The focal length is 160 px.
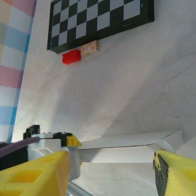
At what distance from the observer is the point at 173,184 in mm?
64

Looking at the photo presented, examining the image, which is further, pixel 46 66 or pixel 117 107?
pixel 46 66

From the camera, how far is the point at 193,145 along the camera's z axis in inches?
11.12

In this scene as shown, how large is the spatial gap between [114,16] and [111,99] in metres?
0.203

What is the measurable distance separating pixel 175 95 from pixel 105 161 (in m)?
0.189

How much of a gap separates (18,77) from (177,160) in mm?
821

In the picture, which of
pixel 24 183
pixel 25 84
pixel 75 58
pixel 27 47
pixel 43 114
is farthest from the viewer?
pixel 27 47

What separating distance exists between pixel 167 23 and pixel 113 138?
0.282 m

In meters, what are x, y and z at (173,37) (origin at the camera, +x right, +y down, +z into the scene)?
(0.161, -0.129, 0.329)

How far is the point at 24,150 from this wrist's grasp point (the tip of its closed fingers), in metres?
0.184

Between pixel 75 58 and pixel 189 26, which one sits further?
pixel 75 58

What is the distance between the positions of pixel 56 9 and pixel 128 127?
0.463 metres

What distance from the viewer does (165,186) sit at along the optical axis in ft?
0.238

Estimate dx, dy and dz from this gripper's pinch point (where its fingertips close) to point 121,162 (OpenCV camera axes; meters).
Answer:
(0.026, 0.056, 0.134)

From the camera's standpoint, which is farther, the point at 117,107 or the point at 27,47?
the point at 27,47

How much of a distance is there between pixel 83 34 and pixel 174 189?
448 millimetres

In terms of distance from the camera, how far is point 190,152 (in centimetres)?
28.4

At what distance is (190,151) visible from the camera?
28.3 centimetres

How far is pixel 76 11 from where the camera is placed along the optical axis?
0.480 m

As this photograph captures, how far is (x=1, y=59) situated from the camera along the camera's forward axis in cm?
71.3

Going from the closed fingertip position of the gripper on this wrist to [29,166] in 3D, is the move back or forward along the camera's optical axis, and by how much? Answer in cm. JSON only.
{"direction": "back", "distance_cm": 1.7}

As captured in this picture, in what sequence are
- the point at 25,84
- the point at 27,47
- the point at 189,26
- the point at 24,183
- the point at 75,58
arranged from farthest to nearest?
the point at 27,47 > the point at 25,84 > the point at 75,58 > the point at 189,26 > the point at 24,183

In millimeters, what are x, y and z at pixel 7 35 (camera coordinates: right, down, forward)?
(-391, -272, 718)

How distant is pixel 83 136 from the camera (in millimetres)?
457

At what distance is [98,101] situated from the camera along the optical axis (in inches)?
17.26

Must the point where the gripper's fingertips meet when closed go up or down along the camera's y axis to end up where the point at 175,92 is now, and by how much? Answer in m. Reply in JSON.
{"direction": "up", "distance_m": 0.047}

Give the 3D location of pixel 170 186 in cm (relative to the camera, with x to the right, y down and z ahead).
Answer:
(3.1, 3.8, 6.7)
